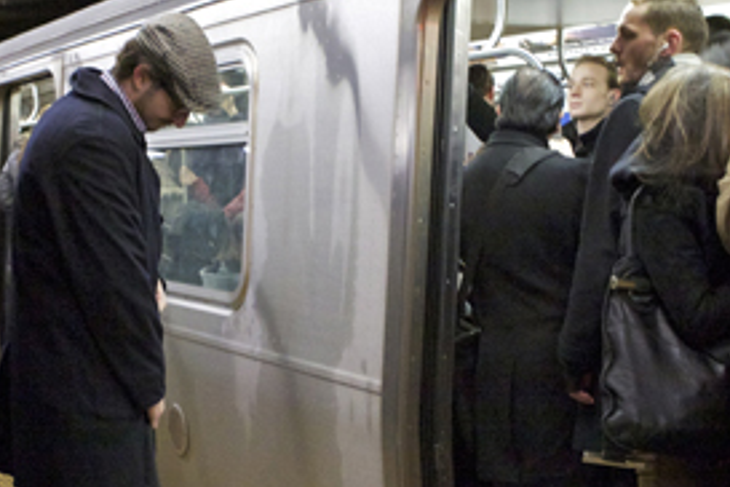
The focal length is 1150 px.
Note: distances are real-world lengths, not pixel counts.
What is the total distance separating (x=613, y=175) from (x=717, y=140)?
244 mm

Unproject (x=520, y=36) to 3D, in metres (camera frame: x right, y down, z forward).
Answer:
(0.96, -1.29, 7.34)

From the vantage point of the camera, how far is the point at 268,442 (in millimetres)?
3550

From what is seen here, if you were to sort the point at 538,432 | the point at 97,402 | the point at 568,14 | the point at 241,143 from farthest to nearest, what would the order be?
1. the point at 568,14
2. the point at 241,143
3. the point at 538,432
4. the point at 97,402

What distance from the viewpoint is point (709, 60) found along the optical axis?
11.1 ft

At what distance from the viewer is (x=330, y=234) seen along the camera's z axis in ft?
10.5

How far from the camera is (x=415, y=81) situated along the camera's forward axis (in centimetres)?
288

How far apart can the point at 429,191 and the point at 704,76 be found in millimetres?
697

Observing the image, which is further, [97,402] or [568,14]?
[568,14]

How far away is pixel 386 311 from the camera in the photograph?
2966 millimetres

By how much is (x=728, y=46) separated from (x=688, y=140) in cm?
93

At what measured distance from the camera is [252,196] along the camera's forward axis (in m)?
3.63

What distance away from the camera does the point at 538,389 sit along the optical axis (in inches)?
124

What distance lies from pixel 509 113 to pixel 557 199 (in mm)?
296

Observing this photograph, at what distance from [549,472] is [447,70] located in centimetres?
113

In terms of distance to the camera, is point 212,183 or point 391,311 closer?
point 391,311

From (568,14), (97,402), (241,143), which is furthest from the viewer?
(568,14)

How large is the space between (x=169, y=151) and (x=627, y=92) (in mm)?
1887

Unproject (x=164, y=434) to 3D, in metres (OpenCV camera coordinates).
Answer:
(-0.76, 0.72, 4.26)

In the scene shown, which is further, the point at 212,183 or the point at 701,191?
the point at 212,183

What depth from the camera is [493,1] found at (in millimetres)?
6177

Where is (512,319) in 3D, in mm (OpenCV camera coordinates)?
(403, 212, 3180)

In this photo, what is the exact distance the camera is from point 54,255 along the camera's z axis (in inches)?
101
